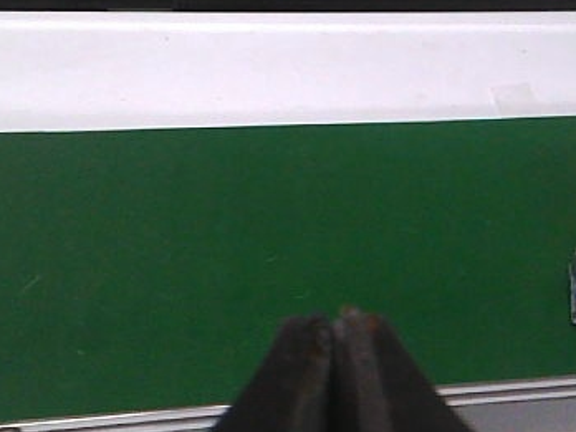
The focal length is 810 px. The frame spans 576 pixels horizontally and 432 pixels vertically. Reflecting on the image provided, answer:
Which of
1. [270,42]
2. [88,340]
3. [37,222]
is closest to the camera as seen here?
[88,340]

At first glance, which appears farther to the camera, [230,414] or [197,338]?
[197,338]

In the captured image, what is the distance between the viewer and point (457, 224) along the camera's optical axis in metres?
0.387

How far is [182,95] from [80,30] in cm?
8.9

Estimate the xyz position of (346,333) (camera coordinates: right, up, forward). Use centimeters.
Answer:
(0.8, -1.6, 10.9)

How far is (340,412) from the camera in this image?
0.347ft

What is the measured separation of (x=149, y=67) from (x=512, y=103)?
9.44 inches

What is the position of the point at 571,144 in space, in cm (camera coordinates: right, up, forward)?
(15.0, 3.8, 42.1)

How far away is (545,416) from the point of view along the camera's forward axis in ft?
1.340

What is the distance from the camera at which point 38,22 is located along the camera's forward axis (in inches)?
21.44

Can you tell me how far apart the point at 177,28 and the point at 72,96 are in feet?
0.296

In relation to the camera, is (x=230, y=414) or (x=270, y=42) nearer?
(x=230, y=414)

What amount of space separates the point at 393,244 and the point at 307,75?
192 mm

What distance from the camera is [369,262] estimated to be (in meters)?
0.372

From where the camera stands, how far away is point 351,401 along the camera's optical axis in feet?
0.319

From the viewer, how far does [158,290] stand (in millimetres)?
357

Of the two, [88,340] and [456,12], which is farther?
[456,12]

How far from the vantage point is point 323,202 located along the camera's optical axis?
390mm

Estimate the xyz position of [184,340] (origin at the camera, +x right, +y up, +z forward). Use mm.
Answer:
(-43, -52, 344)

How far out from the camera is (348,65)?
21.36 inches

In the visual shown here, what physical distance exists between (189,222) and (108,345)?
69mm

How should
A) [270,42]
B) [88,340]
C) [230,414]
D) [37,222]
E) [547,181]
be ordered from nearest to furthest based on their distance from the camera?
[230,414]
[88,340]
[37,222]
[547,181]
[270,42]

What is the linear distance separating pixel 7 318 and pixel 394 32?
0.339 meters
